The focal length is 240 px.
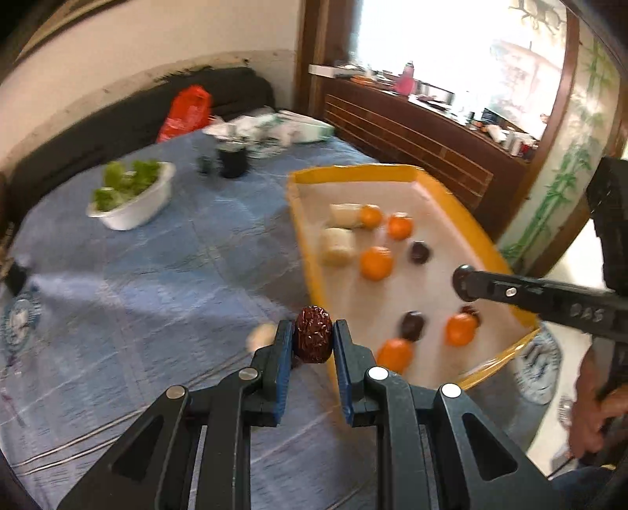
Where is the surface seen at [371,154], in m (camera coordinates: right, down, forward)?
(0.274, -0.516, 1.037)

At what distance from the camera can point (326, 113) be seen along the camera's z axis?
119.8 cm

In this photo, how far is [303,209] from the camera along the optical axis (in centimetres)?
33.1

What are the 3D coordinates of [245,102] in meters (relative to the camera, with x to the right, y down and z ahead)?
(-0.409, -0.979, 1.182)

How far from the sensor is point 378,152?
3.255ft

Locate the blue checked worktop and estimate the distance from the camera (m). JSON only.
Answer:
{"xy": [157, 275], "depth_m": 0.220}

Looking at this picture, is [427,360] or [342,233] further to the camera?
[342,233]

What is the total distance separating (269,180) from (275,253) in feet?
0.530

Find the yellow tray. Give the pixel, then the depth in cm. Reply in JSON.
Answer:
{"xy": [443, 204], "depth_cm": 33.0}

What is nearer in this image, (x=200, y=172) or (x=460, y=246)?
(x=460, y=246)

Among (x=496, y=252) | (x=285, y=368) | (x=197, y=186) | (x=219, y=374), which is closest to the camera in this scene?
(x=285, y=368)

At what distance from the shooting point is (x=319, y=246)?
0.947ft

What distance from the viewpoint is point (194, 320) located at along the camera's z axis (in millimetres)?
220

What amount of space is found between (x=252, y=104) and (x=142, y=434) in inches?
62.54

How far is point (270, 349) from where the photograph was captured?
0.315 ft

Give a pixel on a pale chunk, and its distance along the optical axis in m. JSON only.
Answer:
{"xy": [262, 336], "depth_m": 0.195}

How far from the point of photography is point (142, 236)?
0.280 metres

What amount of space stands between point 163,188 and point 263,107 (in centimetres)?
105.0

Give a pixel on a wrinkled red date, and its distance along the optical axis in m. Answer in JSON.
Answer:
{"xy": [313, 334], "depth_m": 0.111}

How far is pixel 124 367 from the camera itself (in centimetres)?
17.2

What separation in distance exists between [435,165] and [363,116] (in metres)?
0.418
